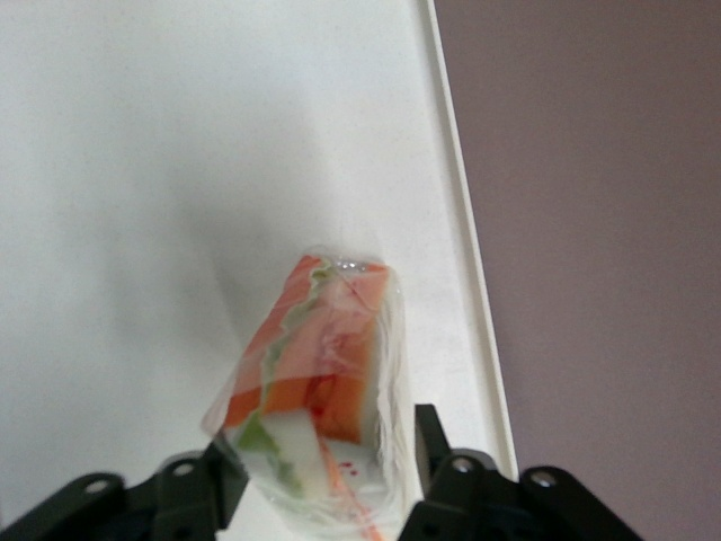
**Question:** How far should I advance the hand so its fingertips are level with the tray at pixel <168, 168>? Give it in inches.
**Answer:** 2.8

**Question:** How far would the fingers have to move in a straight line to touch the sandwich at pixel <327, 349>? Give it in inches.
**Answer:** 1.5

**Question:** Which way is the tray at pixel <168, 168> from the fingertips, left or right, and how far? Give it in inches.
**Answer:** left: 3.5

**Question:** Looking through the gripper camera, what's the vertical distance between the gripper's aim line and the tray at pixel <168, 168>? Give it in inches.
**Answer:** up: 3.8

